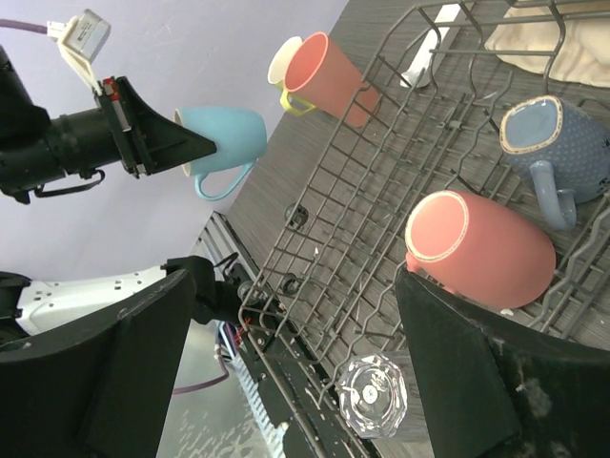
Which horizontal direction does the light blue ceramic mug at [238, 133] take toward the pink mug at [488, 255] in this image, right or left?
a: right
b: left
a
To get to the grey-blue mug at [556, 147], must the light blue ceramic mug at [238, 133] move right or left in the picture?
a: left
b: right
b
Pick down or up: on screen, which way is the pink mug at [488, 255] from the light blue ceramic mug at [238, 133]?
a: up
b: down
b
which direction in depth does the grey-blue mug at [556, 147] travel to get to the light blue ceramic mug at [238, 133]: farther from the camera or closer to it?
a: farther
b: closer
a
